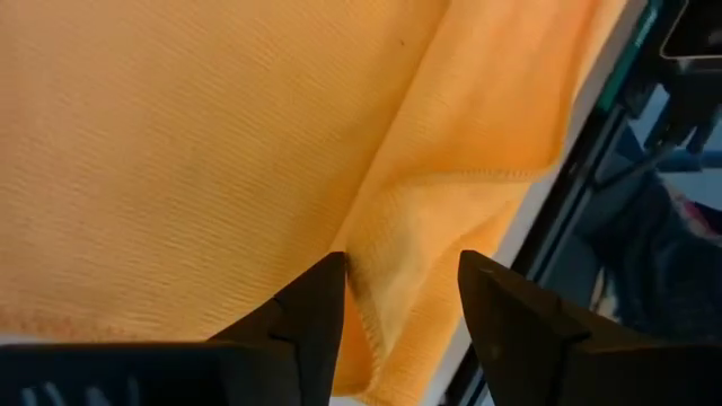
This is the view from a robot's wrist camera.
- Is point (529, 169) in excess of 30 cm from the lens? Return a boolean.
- False
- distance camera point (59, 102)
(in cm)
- 9.2 cm
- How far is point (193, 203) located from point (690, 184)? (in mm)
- 1034 mm
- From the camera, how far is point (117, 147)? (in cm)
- 10.0 cm
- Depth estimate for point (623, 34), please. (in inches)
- 7.9 in
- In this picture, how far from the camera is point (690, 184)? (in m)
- 0.797 m
